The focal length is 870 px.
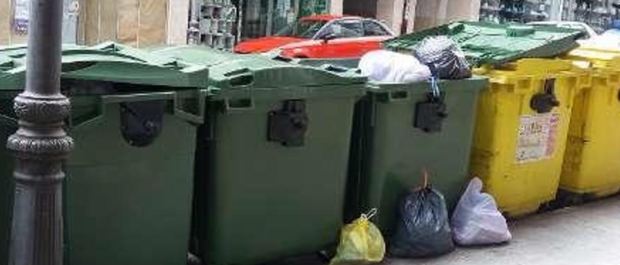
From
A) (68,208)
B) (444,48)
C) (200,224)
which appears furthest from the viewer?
(444,48)

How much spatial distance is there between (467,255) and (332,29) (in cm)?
1006

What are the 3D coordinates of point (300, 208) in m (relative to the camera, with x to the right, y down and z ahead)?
(-0.06, 0.43, 4.95)

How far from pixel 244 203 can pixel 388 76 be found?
4.54ft

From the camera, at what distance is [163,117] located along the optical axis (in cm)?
421

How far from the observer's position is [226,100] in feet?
14.6

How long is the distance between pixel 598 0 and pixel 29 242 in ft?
100

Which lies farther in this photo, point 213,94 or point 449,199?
point 449,199

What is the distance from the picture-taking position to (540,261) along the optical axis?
561 centimetres

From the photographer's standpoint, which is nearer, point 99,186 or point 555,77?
point 99,186

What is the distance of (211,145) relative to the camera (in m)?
4.51

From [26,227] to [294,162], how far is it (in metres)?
1.84

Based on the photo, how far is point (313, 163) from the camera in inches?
195

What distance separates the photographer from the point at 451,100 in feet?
18.7

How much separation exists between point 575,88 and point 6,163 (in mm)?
4534

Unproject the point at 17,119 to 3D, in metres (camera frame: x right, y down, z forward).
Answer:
(-1.20, -0.05, 3.62)

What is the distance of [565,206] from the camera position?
726 cm

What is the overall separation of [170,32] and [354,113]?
504 inches

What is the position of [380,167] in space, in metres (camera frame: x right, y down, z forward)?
(0.43, 0.22, 5.35)

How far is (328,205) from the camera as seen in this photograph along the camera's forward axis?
5.11m

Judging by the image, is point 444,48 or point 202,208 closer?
point 202,208

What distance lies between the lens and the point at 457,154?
586 cm

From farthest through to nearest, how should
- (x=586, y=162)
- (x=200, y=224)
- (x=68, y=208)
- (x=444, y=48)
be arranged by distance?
(x=586, y=162) → (x=444, y=48) → (x=200, y=224) → (x=68, y=208)
